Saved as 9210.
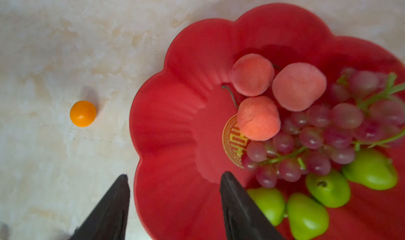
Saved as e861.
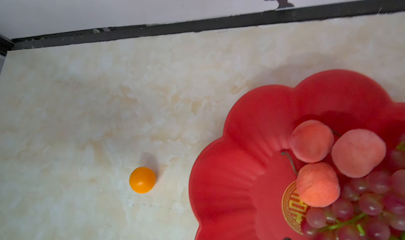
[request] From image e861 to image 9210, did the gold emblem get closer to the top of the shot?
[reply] yes
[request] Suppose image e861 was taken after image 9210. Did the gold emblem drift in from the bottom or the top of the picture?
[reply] the top
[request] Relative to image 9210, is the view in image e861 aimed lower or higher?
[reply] higher
